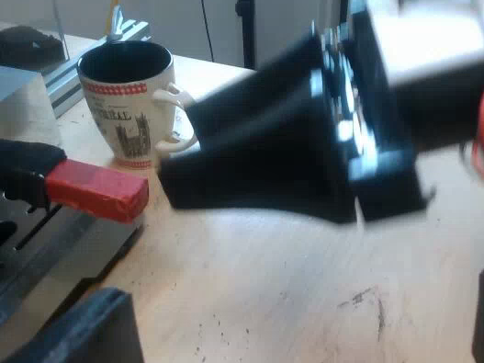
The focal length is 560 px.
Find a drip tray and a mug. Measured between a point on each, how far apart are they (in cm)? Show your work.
Drip tray: at (45, 255), depth ≈ 37.1 cm
Mug: at (133, 96), depth ≈ 46.6 cm
Difference across the image ≈ 12.6 cm
Depth difference = 46.6 - 37.1 = 9.5 cm
Straight-line distance = sqrt(difference across the image^2 + depth difference^2) = sqrt(12.6^2 + 9.5^2) = 15.8 cm
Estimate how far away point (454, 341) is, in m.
0.385
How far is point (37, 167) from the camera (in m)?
0.280
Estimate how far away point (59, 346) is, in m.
0.092
